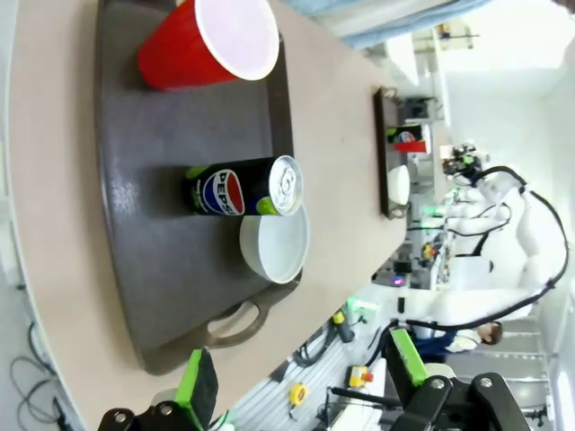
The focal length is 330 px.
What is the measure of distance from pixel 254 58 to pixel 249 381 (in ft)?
1.357

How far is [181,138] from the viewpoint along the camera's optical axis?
1.093 feet

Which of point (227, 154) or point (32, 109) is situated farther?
point (227, 154)

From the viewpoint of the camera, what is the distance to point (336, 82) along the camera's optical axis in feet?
2.123

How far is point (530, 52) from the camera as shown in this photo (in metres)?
2.782

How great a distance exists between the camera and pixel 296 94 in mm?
518

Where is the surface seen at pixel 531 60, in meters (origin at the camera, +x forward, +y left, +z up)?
(2.819, -3.129, 2.021)

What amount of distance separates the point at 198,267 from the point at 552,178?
204.91 inches

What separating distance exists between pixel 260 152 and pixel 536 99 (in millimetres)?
5074

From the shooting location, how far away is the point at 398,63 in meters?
1.194

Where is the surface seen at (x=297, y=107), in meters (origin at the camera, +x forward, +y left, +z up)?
(0.524, -0.029, 0.194)

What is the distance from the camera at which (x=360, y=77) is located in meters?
0.773

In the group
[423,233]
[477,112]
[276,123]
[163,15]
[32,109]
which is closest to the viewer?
[32,109]

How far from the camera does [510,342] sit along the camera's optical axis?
12.131 ft

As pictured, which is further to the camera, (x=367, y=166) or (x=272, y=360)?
(x=367, y=166)

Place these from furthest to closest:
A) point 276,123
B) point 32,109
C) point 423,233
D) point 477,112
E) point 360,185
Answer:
point 477,112, point 423,233, point 360,185, point 276,123, point 32,109

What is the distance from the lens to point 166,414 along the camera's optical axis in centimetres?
8.3

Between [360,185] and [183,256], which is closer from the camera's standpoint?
[183,256]

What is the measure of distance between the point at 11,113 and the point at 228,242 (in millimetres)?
288

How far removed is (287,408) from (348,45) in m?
0.953

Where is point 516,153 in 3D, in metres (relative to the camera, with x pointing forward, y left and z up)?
(3.894, -3.510, 1.022)

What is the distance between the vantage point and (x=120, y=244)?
0.280m

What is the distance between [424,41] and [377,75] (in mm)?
3791
